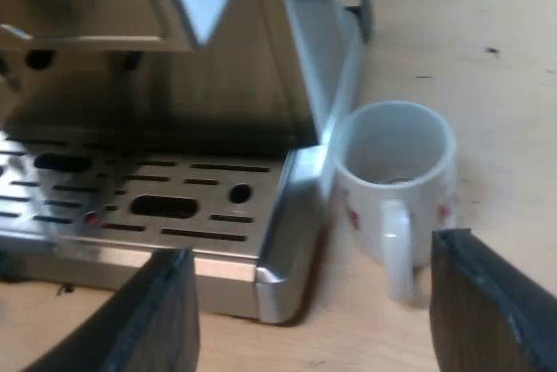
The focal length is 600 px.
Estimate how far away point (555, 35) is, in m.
0.595
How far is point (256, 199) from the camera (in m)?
0.439
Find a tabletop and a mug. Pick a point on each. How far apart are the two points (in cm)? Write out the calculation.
Tabletop: pixel (530, 75), depth: about 56.3 cm
Mug: pixel (397, 164), depth: about 46.1 cm
Difference across the image: about 15.9 cm
Depth difference = 56.3 - 46.1 = 10.2 cm
Straight-line distance = sqrt(difference across the image^2 + depth difference^2) = sqrt(15.9^2 + 10.2^2) = 18.9 cm
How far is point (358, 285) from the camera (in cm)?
44.2
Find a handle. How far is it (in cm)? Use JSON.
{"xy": [399, 249], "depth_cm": 37.0}
